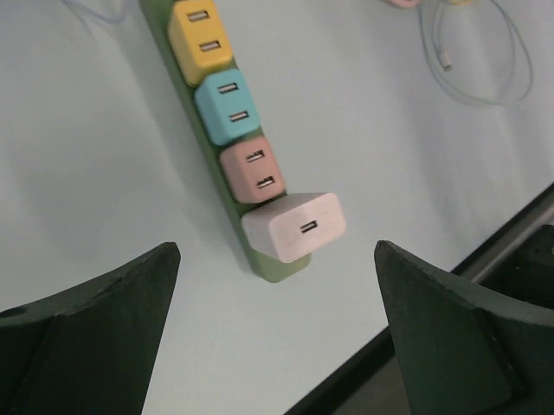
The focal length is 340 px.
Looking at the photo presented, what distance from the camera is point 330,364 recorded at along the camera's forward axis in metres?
0.324

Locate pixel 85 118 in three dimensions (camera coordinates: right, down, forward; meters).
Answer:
(-0.141, -0.063, 0.245)

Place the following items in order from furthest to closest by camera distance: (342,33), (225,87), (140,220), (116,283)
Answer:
(342,33) → (140,220) → (225,87) → (116,283)

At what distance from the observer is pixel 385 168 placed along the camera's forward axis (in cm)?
34.9

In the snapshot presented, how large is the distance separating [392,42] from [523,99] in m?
0.217

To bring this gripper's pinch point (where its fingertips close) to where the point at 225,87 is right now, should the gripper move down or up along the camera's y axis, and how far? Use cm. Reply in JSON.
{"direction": "up", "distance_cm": 9.2}

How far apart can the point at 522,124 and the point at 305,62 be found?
12.50 inches

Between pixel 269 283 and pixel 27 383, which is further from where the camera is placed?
pixel 269 283

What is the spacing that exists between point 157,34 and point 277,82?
10.5cm

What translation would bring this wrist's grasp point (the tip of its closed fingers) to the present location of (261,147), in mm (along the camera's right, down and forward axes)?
(-10, -56, 75)

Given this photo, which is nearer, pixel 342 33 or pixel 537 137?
pixel 342 33

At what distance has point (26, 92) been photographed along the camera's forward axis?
232 mm

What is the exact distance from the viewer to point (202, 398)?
0.275m

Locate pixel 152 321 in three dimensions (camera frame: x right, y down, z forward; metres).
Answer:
(-0.045, 0.042, 0.120)

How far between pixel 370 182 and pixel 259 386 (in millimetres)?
219

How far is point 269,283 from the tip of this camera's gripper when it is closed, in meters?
0.158

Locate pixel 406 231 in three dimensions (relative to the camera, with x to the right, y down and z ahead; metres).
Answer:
(0.136, 0.029, 0.361)

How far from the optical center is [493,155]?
0.415m

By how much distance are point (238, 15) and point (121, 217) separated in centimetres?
19.4

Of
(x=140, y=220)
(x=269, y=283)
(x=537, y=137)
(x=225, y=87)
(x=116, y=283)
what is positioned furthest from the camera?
(x=537, y=137)

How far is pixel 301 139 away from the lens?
31.2 cm

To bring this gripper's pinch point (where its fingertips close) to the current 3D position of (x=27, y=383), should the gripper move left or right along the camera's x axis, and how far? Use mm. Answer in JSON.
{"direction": "left", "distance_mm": 46}

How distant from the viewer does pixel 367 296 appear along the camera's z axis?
34.1cm

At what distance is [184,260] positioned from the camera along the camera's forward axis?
270 millimetres

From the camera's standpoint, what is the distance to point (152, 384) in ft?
0.851

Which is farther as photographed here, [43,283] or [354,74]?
[354,74]

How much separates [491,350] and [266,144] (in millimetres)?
181
